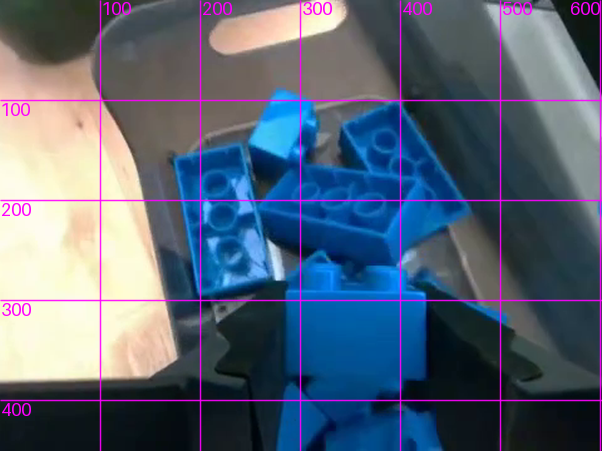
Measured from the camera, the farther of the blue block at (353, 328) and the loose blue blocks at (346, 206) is the loose blue blocks.
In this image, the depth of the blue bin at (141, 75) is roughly 15.9 centimetres.
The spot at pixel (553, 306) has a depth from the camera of 16.0 centimetres.
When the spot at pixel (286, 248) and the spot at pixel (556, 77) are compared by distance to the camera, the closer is the spot at pixel (286, 248).
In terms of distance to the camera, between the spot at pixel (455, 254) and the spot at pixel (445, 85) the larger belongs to the spot at pixel (455, 254).
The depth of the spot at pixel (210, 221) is 17.9 centimetres.
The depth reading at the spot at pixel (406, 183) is 15.8 centimetres.
